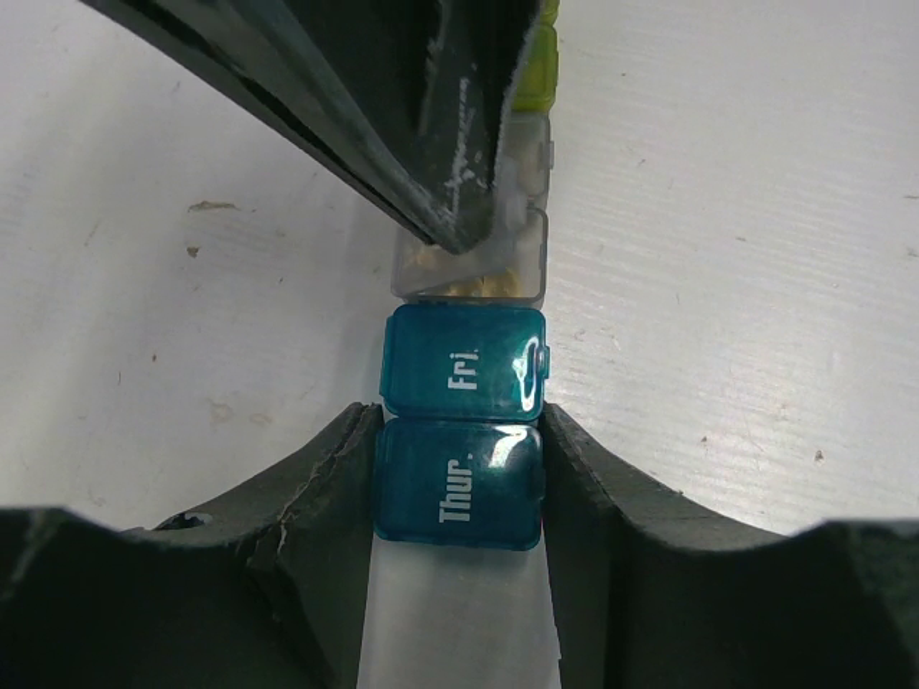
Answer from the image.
Which direction and how far sideways to align the fingertips with the pill box at pixel [454, 484]?
Answer: Roughly 0.001m left.
